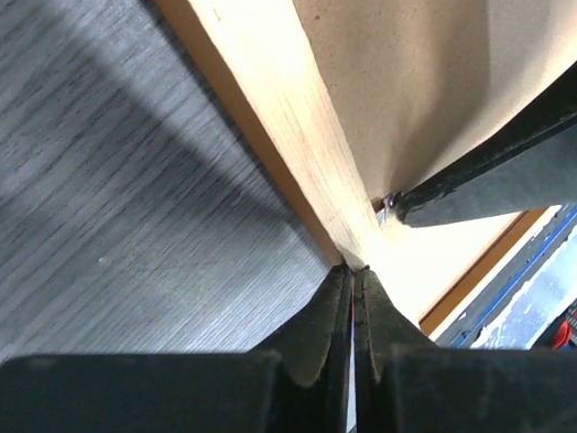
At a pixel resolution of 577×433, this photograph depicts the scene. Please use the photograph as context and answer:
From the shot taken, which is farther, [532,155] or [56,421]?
[532,155]

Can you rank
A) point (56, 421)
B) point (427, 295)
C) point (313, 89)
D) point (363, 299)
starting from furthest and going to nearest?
point (427, 295), point (363, 299), point (313, 89), point (56, 421)

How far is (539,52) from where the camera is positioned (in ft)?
0.51

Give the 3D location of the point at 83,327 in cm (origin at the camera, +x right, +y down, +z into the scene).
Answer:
(-4.7, 2.6, 11.8)

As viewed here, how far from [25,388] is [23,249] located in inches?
2.74

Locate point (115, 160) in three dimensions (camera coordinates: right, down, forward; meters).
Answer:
(-0.033, -0.011, 0.097)

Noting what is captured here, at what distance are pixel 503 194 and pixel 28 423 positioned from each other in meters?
0.14

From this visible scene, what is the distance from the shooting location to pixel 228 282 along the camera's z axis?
0.14 metres

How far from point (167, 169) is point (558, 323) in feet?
3.80

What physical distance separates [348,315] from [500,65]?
0.10 metres

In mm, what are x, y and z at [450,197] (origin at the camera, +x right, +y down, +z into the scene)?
(50, -6, 140)

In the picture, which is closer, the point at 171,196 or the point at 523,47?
the point at 171,196

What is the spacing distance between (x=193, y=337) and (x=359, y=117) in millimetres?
82

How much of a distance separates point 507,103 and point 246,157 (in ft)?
0.34

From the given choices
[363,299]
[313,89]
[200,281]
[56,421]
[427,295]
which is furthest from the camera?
[427,295]

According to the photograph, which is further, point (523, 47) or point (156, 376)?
point (523, 47)

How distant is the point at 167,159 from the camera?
104mm

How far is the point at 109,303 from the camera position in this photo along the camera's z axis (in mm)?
118

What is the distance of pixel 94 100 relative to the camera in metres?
0.09

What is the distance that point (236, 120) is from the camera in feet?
0.35

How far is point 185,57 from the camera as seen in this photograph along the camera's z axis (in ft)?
0.30

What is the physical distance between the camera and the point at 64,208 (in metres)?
0.10

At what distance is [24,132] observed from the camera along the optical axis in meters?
0.09
